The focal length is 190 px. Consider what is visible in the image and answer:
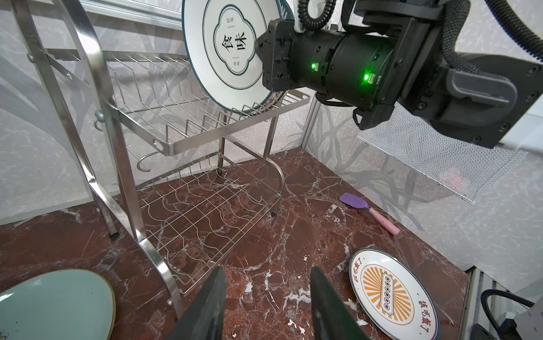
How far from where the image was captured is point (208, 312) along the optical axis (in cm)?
6.9

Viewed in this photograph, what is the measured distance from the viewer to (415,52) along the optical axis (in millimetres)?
148

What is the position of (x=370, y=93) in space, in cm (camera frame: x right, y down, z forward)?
(8.4, -5.9, 16.0)

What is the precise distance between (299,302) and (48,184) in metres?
0.606

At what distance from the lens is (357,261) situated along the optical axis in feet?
1.607

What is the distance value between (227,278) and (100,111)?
1.176 feet

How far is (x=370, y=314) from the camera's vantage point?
39.0 cm

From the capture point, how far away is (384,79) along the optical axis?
0.153 metres

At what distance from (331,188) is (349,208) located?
98 millimetres

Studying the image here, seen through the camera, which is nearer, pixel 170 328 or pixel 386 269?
pixel 170 328

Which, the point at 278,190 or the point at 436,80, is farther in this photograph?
the point at 278,190

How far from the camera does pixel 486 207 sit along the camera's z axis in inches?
21.53

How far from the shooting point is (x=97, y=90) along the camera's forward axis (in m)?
0.156

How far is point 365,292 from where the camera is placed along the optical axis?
1.448 ft

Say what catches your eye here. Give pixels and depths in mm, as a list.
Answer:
- spatula (354, 201): 682 mm
- motif plate (223, 59): 336 mm

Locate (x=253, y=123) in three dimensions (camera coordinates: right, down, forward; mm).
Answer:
(-21, -53, 237)

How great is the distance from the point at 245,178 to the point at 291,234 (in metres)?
0.244
